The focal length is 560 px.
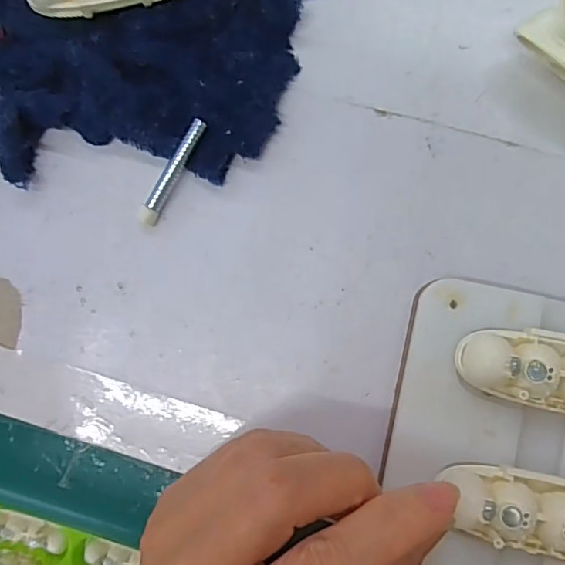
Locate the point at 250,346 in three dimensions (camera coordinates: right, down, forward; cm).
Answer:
(-1.2, 2.5, 21.6)

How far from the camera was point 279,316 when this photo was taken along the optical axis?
216 mm

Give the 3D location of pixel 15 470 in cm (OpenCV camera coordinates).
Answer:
(-10.5, 7.4, 22.3)

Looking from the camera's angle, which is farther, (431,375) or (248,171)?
(248,171)

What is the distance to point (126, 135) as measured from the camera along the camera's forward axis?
8.59 inches

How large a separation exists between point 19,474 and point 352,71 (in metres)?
0.207

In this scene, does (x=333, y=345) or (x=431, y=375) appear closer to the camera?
(x=431, y=375)

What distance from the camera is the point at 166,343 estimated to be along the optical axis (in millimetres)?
220

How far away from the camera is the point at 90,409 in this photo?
8.65 inches

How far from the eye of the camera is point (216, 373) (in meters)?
0.217

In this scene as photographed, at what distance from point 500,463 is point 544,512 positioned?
0.019m

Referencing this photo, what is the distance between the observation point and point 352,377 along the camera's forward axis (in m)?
0.212

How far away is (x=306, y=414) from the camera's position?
0.694 feet

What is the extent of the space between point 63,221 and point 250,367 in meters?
0.096

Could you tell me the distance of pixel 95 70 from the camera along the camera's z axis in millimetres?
219

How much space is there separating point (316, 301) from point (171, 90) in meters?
0.100

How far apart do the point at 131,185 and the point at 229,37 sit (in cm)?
7.1

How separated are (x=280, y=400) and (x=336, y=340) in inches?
1.23

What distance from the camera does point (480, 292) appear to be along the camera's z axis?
0.620 ft

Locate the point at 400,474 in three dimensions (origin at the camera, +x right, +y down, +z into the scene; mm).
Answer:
(40, 65, 187)
